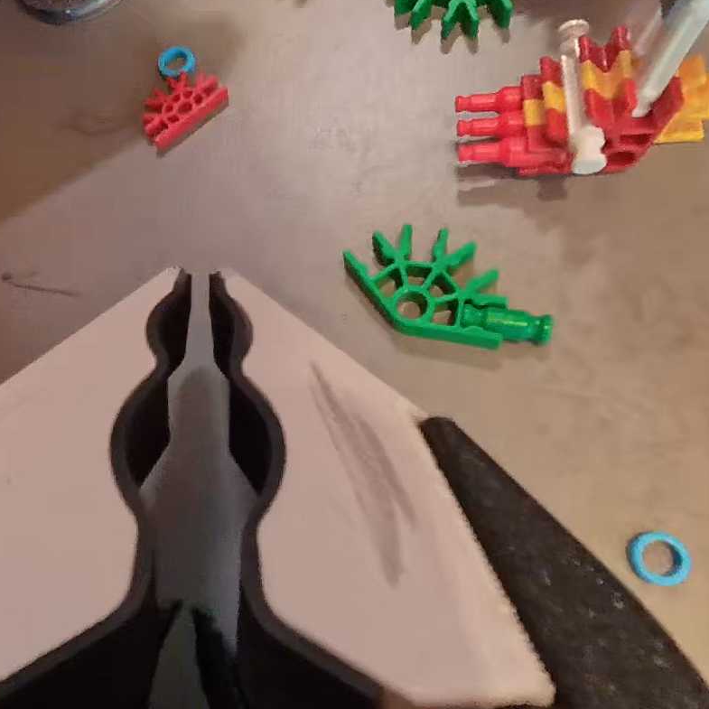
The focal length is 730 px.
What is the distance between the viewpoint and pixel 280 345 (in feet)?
0.363

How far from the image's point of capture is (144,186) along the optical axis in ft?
0.589

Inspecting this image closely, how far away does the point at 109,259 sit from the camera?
0.174 meters

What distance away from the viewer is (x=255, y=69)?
189mm

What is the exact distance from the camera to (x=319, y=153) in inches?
7.09
